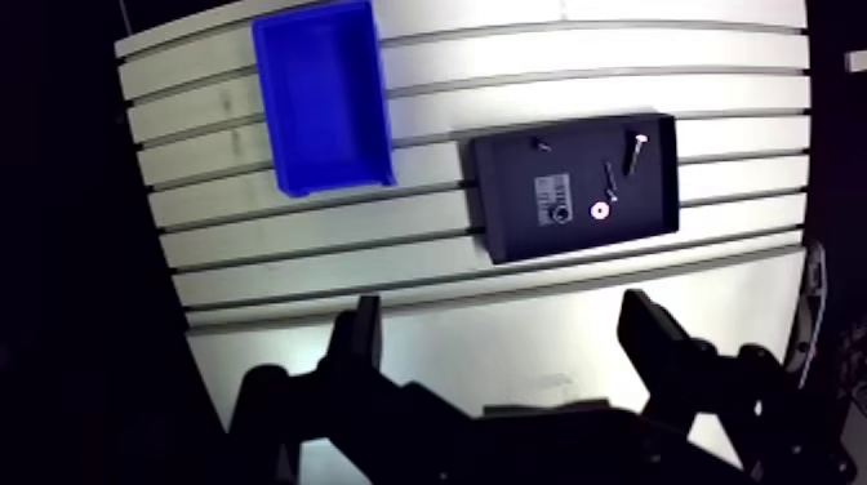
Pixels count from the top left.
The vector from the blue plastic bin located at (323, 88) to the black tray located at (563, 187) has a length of 0.258 m.
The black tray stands 0.029 m high.
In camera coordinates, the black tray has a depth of 0.485 m.
